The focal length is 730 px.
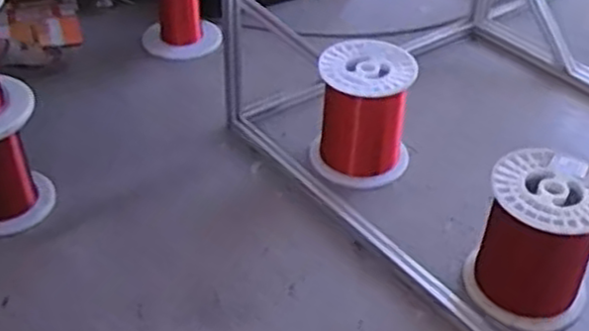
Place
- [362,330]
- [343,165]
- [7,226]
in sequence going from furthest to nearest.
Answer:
[343,165]
[7,226]
[362,330]

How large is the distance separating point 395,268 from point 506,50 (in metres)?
0.855

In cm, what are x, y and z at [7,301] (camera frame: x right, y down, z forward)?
(-49.3, 23.4, 124.4)

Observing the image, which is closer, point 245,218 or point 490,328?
point 490,328

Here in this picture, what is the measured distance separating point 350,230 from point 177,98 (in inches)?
22.53

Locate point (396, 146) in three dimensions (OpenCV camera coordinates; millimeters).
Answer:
(212, -40, 1515)

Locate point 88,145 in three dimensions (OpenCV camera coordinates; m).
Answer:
(-0.443, -0.044, 1.559)

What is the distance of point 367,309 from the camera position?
1.243 meters

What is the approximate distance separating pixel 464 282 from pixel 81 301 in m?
0.676

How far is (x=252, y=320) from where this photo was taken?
1228 millimetres

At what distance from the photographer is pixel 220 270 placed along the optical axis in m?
1.320

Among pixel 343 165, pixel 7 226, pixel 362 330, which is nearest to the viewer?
pixel 362 330

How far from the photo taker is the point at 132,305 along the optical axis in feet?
4.083

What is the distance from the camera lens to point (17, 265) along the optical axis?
1.310 metres

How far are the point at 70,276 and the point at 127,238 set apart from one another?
128mm

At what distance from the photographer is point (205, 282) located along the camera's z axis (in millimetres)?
1295

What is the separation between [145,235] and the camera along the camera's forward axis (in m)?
1.376

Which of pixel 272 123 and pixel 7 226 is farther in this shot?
pixel 272 123

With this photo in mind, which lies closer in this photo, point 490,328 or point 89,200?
point 490,328

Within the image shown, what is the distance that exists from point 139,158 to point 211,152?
15.5cm

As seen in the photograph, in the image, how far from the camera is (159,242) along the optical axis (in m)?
1.366

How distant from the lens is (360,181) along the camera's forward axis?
1.526m

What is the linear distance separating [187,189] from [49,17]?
86.1 cm
